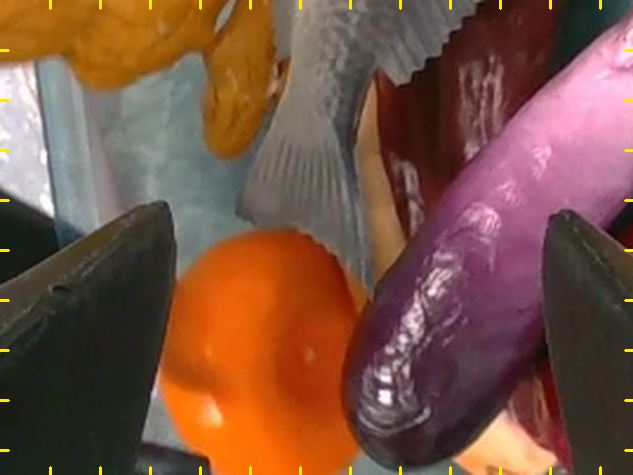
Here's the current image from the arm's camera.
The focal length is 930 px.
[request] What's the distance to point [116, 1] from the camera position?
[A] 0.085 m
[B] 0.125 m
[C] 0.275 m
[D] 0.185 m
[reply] [C] 0.275 m
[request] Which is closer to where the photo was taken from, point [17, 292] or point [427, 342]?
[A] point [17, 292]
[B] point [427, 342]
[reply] [A] point [17, 292]
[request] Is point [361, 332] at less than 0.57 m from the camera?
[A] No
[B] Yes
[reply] [B] Yes
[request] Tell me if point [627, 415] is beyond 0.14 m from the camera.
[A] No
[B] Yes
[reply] [A] No
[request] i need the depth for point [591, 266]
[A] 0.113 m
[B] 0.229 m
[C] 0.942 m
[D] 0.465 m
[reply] [A] 0.113 m
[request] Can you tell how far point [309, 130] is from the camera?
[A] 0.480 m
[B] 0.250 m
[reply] [B] 0.250 m
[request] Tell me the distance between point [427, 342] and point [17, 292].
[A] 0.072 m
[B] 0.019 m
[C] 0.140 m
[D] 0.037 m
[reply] [C] 0.140 m
